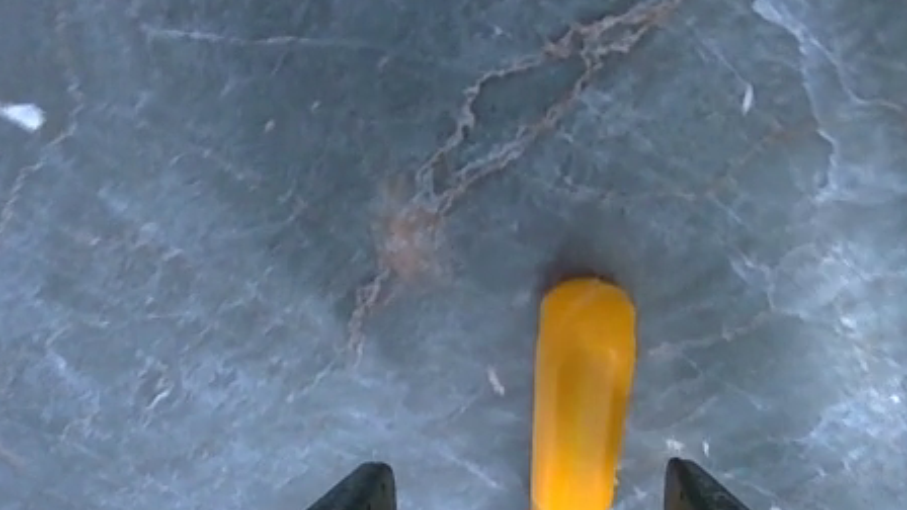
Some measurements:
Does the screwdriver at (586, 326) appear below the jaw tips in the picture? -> no
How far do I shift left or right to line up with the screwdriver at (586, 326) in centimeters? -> right by 0.9 centimetres
